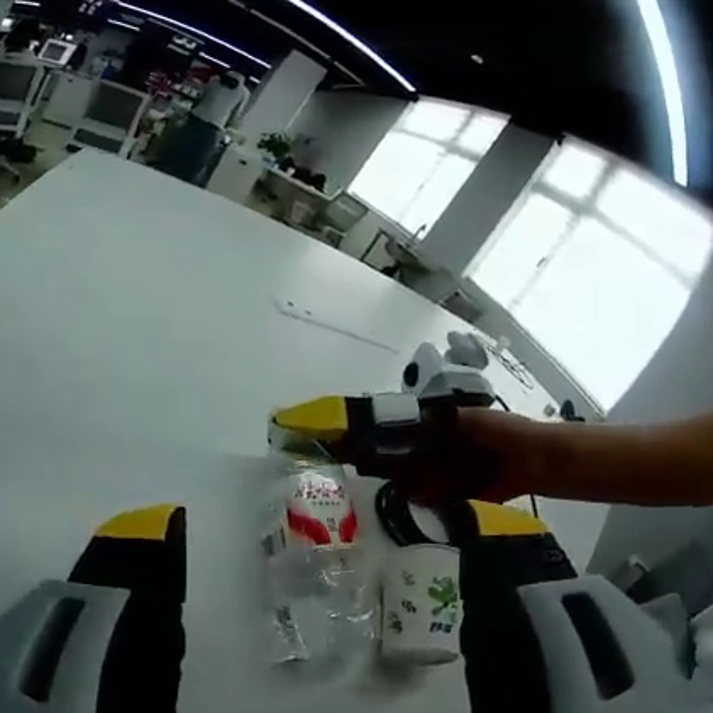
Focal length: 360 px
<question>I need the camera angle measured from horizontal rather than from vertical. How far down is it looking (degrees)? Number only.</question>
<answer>21</answer>
